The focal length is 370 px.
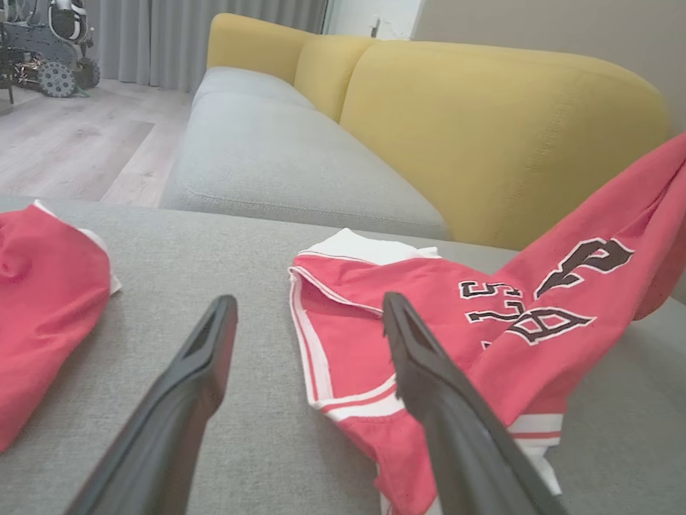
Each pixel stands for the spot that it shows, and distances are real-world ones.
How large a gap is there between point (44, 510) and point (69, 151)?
5.735ft

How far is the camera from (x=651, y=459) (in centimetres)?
27.9

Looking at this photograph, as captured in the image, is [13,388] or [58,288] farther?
[58,288]

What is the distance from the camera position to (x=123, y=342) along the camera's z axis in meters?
0.23

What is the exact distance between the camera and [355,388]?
0.24 m

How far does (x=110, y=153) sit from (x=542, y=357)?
1824mm

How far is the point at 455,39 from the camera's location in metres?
1.49

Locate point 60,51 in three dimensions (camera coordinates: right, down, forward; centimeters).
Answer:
(-180.9, -133.2, 220.5)

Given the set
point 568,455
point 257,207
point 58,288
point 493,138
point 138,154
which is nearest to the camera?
point 58,288

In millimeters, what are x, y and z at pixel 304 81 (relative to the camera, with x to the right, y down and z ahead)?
(-241, -1089, 2312)

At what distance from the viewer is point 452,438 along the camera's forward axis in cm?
6.7

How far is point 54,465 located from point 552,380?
281 mm

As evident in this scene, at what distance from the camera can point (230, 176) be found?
647mm

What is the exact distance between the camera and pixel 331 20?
3051mm

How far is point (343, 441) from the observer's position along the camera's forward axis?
22.0cm

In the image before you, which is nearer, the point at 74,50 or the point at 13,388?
the point at 13,388

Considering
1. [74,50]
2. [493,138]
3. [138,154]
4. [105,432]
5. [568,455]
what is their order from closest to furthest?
[105,432]
[568,455]
[493,138]
[138,154]
[74,50]

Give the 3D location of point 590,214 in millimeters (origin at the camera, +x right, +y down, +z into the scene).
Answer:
(220, -38, 348)

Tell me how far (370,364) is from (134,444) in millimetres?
217

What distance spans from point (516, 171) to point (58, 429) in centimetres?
75.8

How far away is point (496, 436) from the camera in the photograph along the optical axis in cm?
6.6

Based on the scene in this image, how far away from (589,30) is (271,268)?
3.499 ft
